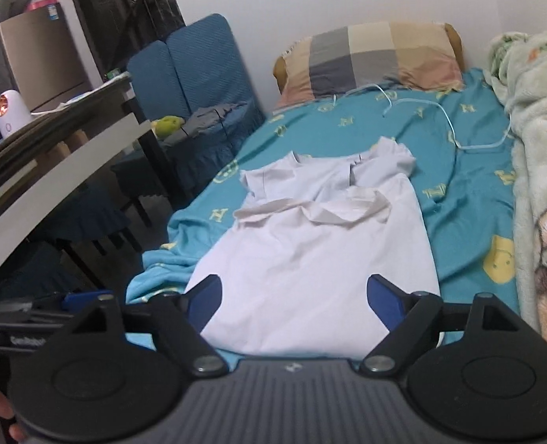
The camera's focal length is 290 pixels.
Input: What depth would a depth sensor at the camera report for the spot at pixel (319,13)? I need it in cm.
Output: 109.0
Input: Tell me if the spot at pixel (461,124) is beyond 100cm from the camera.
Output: nope
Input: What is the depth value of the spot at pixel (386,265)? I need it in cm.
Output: 29.2
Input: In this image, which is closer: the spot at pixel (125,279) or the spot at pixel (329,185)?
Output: spot at pixel (329,185)
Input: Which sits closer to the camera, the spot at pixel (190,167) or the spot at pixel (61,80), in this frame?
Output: spot at pixel (190,167)
